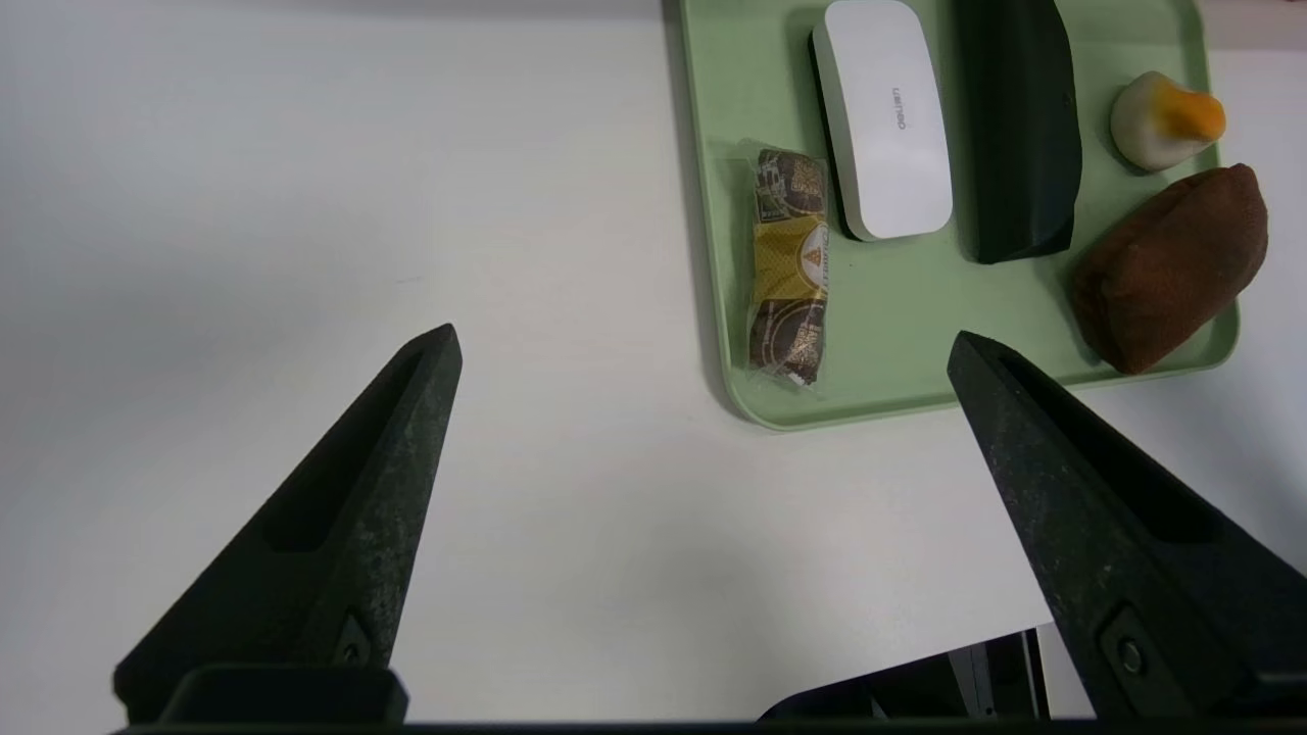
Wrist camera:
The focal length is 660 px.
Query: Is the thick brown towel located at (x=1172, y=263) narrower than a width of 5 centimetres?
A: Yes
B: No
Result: B
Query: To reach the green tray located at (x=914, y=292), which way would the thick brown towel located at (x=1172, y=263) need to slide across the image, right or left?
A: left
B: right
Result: A
